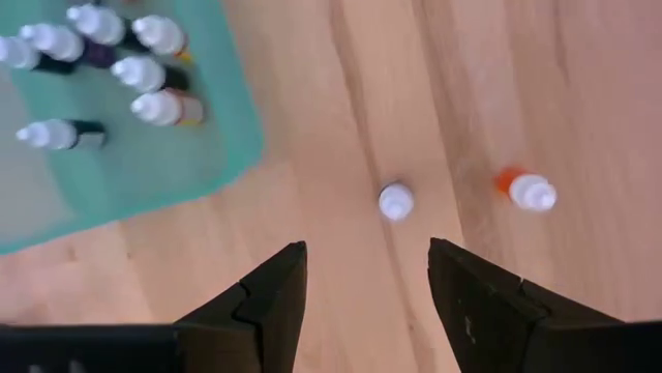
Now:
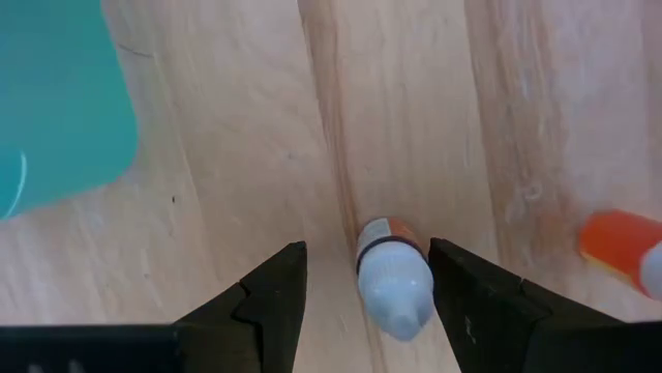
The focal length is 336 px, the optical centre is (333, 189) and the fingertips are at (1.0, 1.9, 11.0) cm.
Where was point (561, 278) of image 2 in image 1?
[489, 207]
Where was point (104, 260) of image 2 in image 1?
[246, 221]
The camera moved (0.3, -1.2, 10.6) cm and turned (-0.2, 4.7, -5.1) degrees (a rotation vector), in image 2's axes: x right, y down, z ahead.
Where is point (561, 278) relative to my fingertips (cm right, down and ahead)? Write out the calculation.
Same point in image 1: (489, 207)
Lens distortion: small
Corrected for the turn = (489, 207) rotated by (0.2, -4.7, 5.1) degrees = (455, 217)
Disparity in x = 455 − 561 = -106 px
Pixels from centre = 455 − 333 = 122 px
Depth = (focal length × move right − pixels from centre × move ahead) ÷ disparity = (336 × 0.3 − 122 × 10.6) ÷ (-106) = (100.8 − 1293.2) ÷ (-106) = -1192.4 ÷ (-106) = 11.2 cm
Right of the camera = (x − centre x) × depth ÷ focal length = (561 − 333) × 11.2 ÷ 336 = 7.6 cm
Down from the camera = (y − centre y) × depth ÷ focal length = (278 − 189) × 11.2 ÷ 336 = 3.0 cm
Offset = (right, down, depth) − fingertips = (7.6, 3.0, 11.2) − (1.0, 1.9, 11.0) = (6.6, 1.1, 0.2) cm
Between the fingers? no
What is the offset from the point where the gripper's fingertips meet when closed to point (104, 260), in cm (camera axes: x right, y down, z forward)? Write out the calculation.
Same point in image 1: (246, 221)
Lens distortion: small
Corrected for the turn = (246, 221) rotated by (0.2, -4.7, 5.1) degrees = (213, 211)
Disparity in x = 213 − 104 = 109 px
Pixels from centre = 213 − 333 = -120 px
Depth = (focal length × move right − pixels from centre × move ahead) ÷ disparity = (336 × 0.3 − (-120) × 10.6) ÷ 109 = (100.8 − (-1272)) ÷ 109 = 1372.8 ÷ 109 = 12.6 cm
Right of the camera = (x − centre x) × depth ÷ focal length = (104 − 333) × 12.6 ÷ 336 = -8.6 cm
Down from the camera = (y − centre y) × depth ÷ focal length = (260 − 189) × 12.6 ÷ 336 = 2.7 cm
Offset = (right, down, depth) − fingertips = (-8.6, 2.7, 12.6) − (1.0, 1.9, 11.0) = (-9.6, 0.8, 1.6) cm
Between the fingers? no
